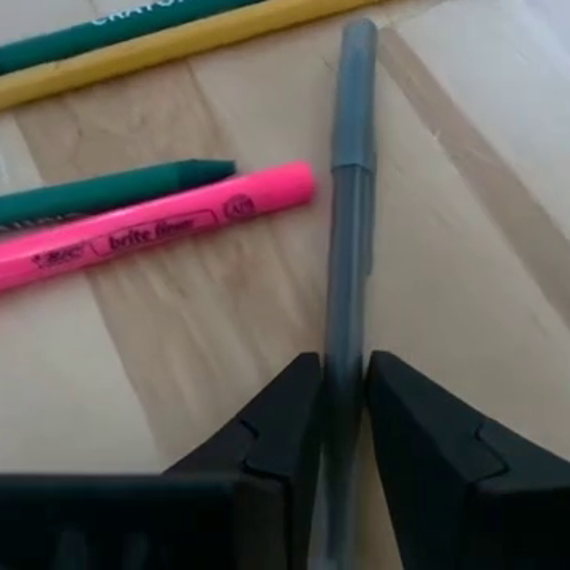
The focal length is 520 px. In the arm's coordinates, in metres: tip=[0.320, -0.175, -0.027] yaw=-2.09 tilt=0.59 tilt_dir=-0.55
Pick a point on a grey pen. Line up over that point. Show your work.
Grey pen: at (347, 222)
Where the gripper would land: (350, 380)
Offset right in the picture ≈ -0.002 m
Offset up in the picture ≈ 0.026 m
Picture right, in the arm's axes = (cos(yaw), sin(yaw)) = (cos(-2.09), sin(-2.09)) = (-0.496, -0.868)
Picture up, in the arm's axes = (-sin(yaw), cos(yaw)) = (0.868, -0.496)
Move = offset right × picture right + offset up × picture up = -0.002 × (-0.496, -0.868) + 0.026 × (0.868, -0.496) = (0.024, -0.011) m
Target = tip + move = (0.320, -0.175) + (0.024, -0.011) = (0.344, -0.186) m
Distance to move = √(0.024² + (-0.011)²) = 0.026 m
Already lined up (within 0.02 m)? 0.026 ≥ 0.02, so no
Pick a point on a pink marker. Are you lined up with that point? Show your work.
Pink marker: at (78, 254)
Where the gripper would land: (350, 380)
Offset right in the picture ≈ -0.051 m
Offset up in the picture ≈ 0.020 m
Picture right, in the arm's axes = (cos(yaw), sin(yaw)) = (cos(-2.09), sin(-2.09)) = (-0.496, -0.868)
Picture up, in the arm's axes = (-sin(yaw), cos(yaw)) = (0.868, -0.496)
Move = offset right × picture right + offset up × picture up = -0.051 × (-0.496, -0.868) + 0.020 × (0.868, -0.496) = (0.043, 0.034) m
Target = tip + move = (0.320, -0.175) + (0.043, 0.034) = (0.363, -0.141) m
Distance to move = √(0.043² + 0.034²) = 0.055 m
Lined up (within 0.02 m)? 0.055 ≥ 0.02, so no
